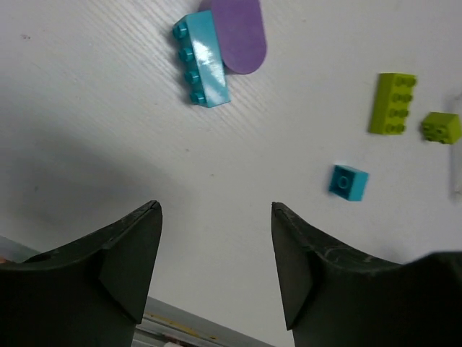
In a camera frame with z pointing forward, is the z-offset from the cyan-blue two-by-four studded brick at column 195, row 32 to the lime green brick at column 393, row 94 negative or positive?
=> Positive
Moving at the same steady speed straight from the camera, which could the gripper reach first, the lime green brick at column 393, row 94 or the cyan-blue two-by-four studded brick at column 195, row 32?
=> The cyan-blue two-by-four studded brick
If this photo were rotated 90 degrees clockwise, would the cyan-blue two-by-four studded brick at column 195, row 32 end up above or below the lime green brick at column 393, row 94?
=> Above
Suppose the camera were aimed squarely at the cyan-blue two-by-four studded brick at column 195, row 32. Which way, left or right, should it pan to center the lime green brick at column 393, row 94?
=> Right
